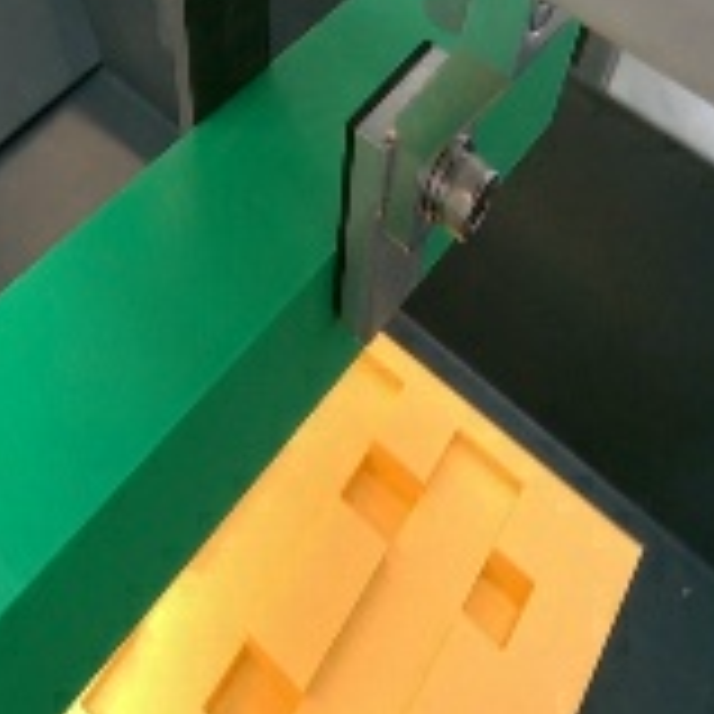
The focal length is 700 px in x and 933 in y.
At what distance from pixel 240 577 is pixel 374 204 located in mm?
250

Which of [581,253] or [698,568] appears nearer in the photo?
[581,253]

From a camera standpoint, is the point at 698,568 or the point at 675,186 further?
the point at 698,568

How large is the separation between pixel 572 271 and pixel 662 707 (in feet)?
0.59

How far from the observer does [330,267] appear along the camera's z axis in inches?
5.02

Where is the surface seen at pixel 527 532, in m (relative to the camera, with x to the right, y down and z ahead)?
(0.083, 0.065, 0.362)

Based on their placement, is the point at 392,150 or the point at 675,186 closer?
the point at 392,150

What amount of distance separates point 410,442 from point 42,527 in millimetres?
290

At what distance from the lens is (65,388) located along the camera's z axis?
107 mm

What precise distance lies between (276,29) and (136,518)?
39.3 centimetres

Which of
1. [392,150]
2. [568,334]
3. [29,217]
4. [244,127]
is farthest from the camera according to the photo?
[29,217]

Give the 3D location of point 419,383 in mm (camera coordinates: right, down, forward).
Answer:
(33, 11, 393)

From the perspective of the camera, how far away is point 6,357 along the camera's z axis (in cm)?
10.8

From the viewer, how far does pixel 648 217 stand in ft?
1.21

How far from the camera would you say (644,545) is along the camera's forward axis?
1.414 feet

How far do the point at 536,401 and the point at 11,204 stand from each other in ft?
1.23

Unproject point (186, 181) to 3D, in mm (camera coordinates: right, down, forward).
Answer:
(-33, -25, 132)

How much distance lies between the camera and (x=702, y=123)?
0.45 meters

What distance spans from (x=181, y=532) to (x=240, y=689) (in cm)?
22.7

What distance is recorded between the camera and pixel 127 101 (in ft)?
1.77

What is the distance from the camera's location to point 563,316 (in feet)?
1.37

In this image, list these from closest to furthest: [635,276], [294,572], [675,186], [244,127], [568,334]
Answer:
[244,127], [294,572], [675,186], [635,276], [568,334]

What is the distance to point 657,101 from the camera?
1.410ft
